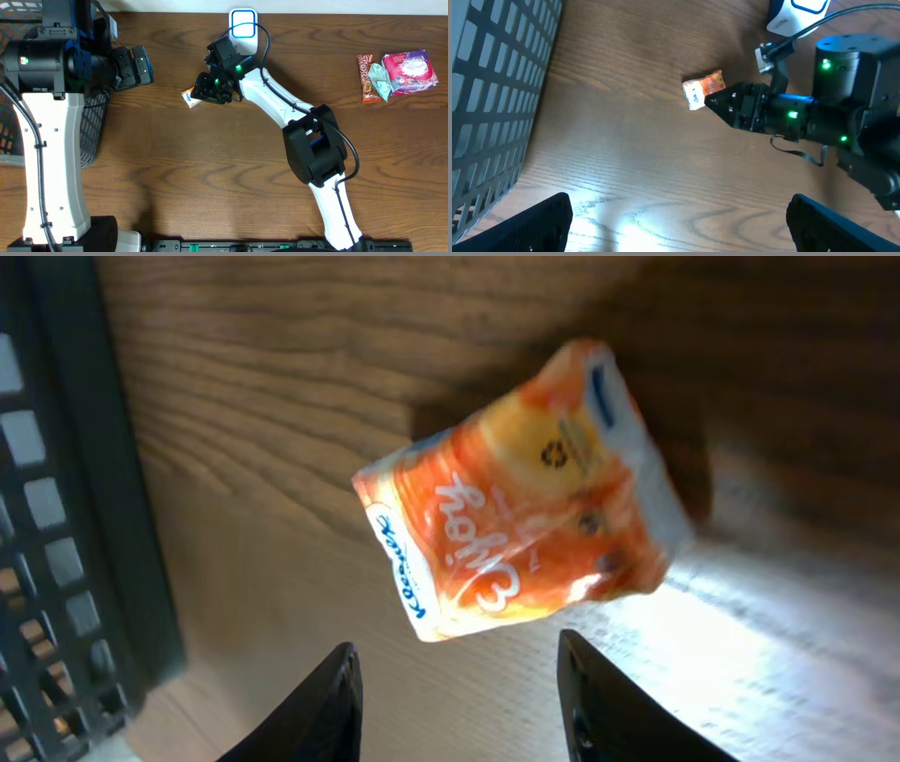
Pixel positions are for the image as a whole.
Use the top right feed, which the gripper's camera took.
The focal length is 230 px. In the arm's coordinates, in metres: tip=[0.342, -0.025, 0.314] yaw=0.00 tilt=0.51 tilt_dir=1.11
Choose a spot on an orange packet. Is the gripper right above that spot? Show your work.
Orange packet: pixel (702, 88)
Where the gripper would land: (633, 144)
Error right in the picture ≈ 0.116 m
Error up in the picture ≈ 0.100 m
Picture right, in the arm's axes = (cos(yaw), sin(yaw)) = (cos(0.00), sin(0.00)) = (1.000, 0.000)
Picture up, in the arm's axes = (-sin(yaw), cos(yaw)) = (0.000, 1.000)
Move = error right · picture right + error up · picture up = 0.116 · (1.000, 0.000) + 0.100 · (0.000, 1.000) = (0.116, 0.100) m
Goal = tip + move = (0.342, -0.025) + (0.116, 0.100) = (0.458, 0.075) m
Length of the move = √(0.116² + 0.100²) = 0.153 m
Lined up (within 0.02 m)? 0.153 ≥ 0.02, so no
